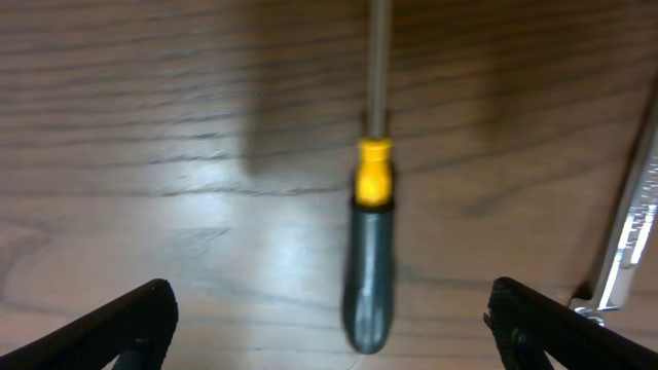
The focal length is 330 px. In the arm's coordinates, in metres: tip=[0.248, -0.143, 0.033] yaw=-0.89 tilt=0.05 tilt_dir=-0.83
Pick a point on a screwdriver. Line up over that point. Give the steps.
Screwdriver: pixel (368, 282)
Where the gripper would land: (321, 219)
Gap right in the image ≈ 0.018 m
Gap up in the image ≈ -0.019 m
Image right, in the arm's axes = (cos(yaw), sin(yaw)) = (cos(-0.89), sin(-0.89)) = (0.629, -0.777)
Image up, in the arm's axes = (-sin(yaw), cos(yaw)) = (0.777, 0.629)
Move = gap right * image right + gap up * image up = 0.018 * (0.629, -0.777) + (-0.019) * (0.777, 0.629) = (-0.003, -0.026) m
Target = tip + move = (0.248, -0.143) + (-0.003, -0.026) = (0.245, -0.169) m
Length of the move = sqrt((-0.003)^2 + (-0.026)^2) = 0.026 m
Already lined up (within 0.02 m)? 0.026 >= 0.02, so no
